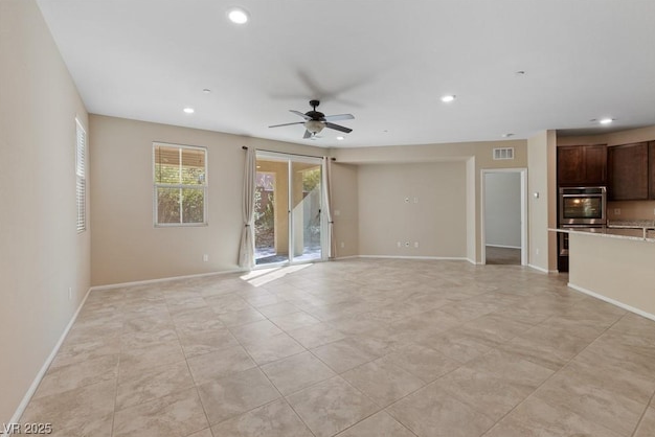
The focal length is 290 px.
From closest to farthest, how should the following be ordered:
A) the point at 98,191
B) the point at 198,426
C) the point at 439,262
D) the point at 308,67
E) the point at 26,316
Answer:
the point at 198,426 → the point at 26,316 → the point at 308,67 → the point at 98,191 → the point at 439,262

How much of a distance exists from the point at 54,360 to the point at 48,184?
153cm

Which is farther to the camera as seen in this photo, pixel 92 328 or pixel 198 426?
pixel 92 328

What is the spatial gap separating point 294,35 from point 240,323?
3.00m

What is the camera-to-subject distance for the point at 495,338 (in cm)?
285

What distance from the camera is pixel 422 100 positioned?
413cm

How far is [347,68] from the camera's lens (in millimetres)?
3136

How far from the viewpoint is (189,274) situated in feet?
18.1

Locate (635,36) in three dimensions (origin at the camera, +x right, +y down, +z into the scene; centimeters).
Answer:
(275, -163, 257)

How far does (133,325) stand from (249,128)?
12.3 ft

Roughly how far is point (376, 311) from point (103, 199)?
4664mm

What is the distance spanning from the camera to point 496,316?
3439 mm

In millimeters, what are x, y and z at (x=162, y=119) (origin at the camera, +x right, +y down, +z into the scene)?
(-2846, -1708, 4978)

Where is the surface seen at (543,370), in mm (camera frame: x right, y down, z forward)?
(1699, 1197, 2267)

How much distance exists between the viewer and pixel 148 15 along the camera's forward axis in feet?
7.53

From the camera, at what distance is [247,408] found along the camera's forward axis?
187cm

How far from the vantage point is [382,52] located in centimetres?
283

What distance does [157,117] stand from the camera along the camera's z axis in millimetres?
4861

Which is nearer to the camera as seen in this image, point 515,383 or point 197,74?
point 515,383

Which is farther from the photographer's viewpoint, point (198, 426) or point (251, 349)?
point (251, 349)

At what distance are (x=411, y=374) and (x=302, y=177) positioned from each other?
545 centimetres

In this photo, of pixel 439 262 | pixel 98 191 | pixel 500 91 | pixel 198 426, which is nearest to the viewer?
pixel 198 426

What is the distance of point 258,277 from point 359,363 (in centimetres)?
351
